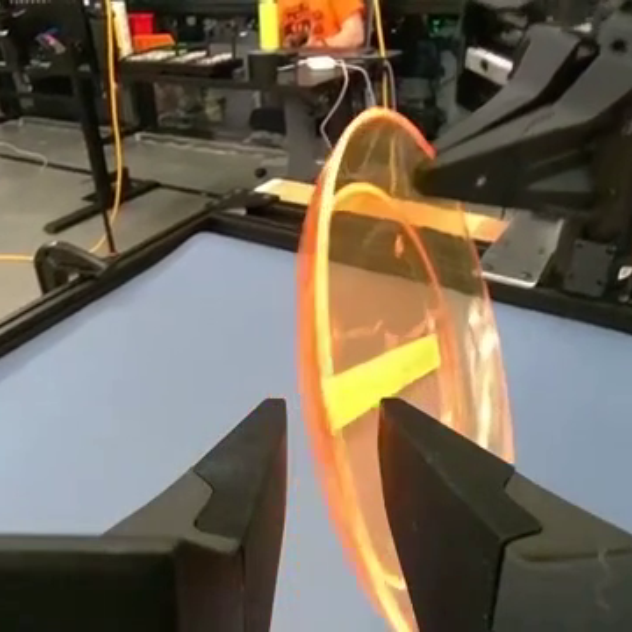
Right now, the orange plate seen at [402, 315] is 8.5 centimetres from the gripper tips.
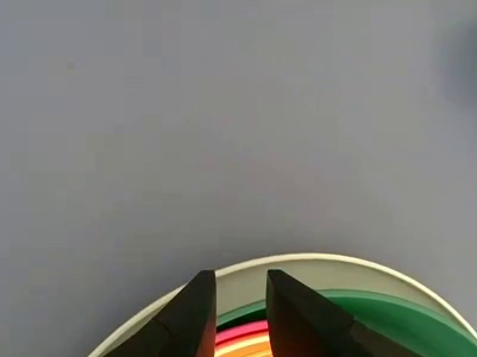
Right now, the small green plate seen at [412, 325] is 11.2 centimetres from the gripper tips.
